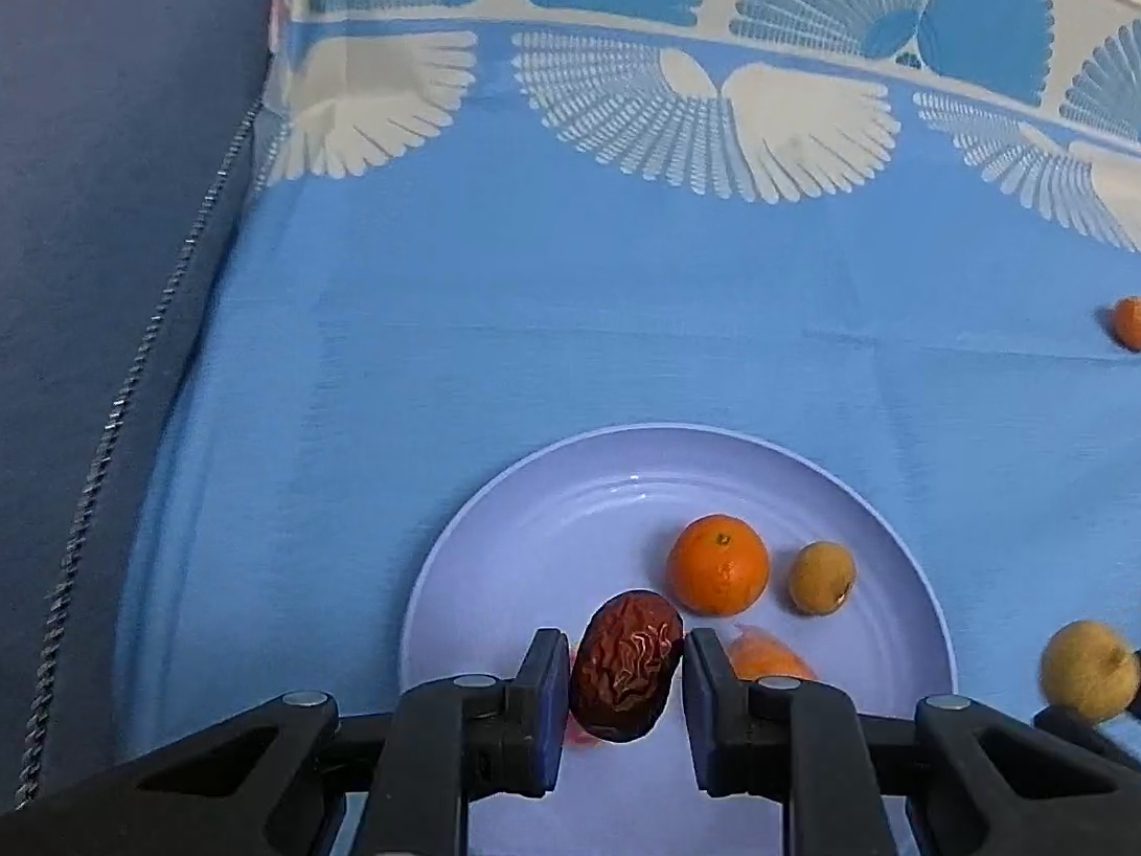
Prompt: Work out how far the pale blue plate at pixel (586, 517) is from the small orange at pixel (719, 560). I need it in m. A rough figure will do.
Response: Roughly 0.06 m.

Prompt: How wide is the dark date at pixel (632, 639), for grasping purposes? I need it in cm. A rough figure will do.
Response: roughly 2 cm

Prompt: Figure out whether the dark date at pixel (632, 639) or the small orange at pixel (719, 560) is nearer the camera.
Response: Pretty sure it's the dark date.

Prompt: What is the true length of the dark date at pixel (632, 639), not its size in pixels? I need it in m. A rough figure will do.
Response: Looks like 0.03 m.

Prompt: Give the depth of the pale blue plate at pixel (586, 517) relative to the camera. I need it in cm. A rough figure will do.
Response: The pale blue plate at pixel (586, 517) sits about 31 cm away.

